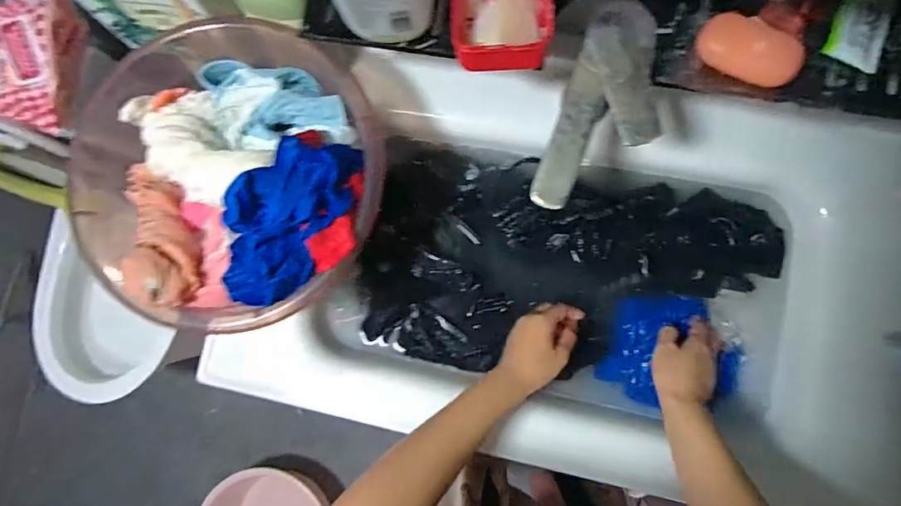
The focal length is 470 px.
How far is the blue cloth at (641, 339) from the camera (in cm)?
58.0
